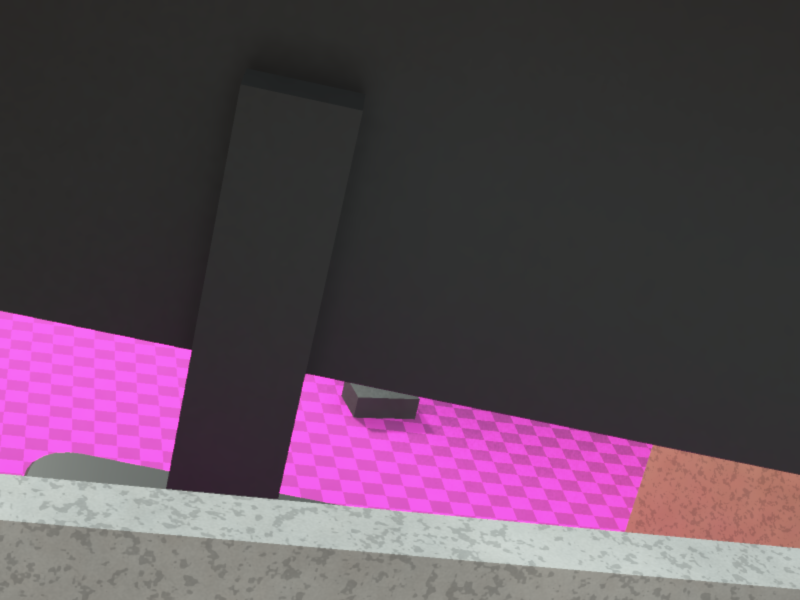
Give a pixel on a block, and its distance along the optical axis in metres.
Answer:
(378,402), 1.057 metres

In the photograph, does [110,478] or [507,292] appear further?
[110,478]

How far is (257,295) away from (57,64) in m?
0.139

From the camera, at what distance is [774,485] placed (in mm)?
891

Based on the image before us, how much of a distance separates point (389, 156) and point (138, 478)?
0.270 metres

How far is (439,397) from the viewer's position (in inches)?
31.87

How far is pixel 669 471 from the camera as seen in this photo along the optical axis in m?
0.943

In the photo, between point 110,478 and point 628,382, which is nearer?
point 628,382

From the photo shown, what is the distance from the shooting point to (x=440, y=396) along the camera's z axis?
0.809 meters

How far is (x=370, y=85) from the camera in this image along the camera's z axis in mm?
745

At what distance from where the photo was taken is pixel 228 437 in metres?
0.791

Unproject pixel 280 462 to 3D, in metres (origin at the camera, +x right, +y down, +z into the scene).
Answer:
(-0.058, 0.079, 0.796)

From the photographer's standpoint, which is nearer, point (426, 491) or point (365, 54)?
point (365, 54)

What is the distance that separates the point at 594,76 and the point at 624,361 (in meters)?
0.145

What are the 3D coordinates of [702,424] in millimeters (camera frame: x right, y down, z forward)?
(150, 62, 812)

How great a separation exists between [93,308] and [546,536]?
1.364 feet

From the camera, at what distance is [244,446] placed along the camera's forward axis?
0.793 metres

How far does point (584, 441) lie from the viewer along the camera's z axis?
1096 millimetres
